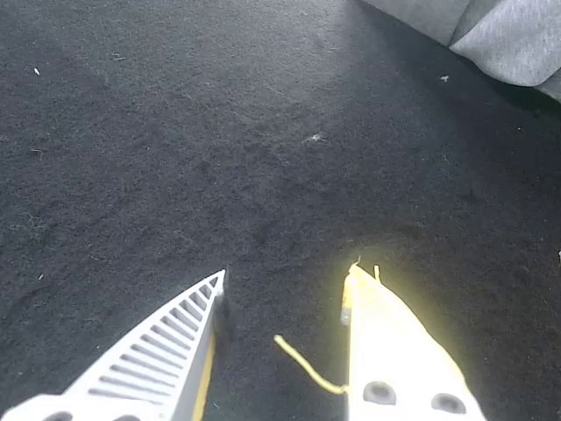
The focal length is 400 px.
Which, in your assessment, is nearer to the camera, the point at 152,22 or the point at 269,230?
the point at 269,230

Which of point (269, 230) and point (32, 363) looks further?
point (269, 230)

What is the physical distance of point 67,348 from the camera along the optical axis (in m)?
0.177

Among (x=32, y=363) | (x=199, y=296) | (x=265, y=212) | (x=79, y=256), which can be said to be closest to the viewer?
(x=199, y=296)

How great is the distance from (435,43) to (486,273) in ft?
0.844

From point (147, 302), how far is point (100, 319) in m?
0.022

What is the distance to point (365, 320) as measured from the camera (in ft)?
0.342

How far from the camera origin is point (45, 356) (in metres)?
0.173

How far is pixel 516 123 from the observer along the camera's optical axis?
1.126 feet

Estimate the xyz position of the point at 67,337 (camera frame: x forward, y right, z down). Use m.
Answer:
(0.179, -0.091, 0.059)

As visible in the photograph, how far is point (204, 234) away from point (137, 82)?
0.443ft

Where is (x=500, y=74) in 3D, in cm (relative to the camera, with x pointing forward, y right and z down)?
(35.3, 20.2, -11.6)

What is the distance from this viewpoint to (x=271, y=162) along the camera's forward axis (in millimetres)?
263

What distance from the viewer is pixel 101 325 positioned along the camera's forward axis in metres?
0.185

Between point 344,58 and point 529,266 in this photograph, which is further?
point 344,58

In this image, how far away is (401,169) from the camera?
0.283 metres

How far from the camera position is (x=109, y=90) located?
0.904ft

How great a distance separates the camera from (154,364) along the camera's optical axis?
0.088m

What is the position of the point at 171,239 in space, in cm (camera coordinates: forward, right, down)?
(21.7, -5.5, 1.8)

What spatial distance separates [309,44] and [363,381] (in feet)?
1.078

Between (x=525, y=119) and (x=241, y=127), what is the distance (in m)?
0.254

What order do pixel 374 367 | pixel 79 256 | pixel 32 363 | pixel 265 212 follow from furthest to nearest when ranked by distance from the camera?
pixel 265 212 → pixel 79 256 → pixel 32 363 → pixel 374 367

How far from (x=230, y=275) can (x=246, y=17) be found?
258mm
